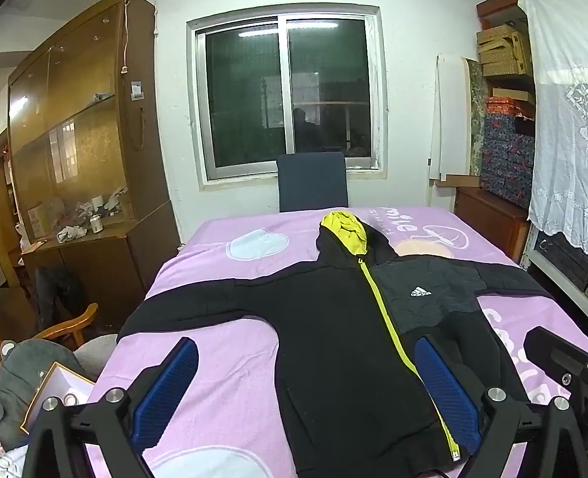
**Question:** Looking at this photo, would you say the point at (464, 110) is nearer to the camera than the point at (154, 373)? Return a boolean.
**Answer:** false

**Question:** Depth-wise, the point at (409, 240) or the point at (99, 129): which comes first?
**Answer:** point at (409, 240)

**Question:** What's the camera's distance to the point at (104, 169) in feet? Leave out the unit.
**Answer:** 4.3

**Question:** Where along the depth axis is the point at (241, 51), counting from the camera in feet? Leave out the unit.
**Answer:** 4.4

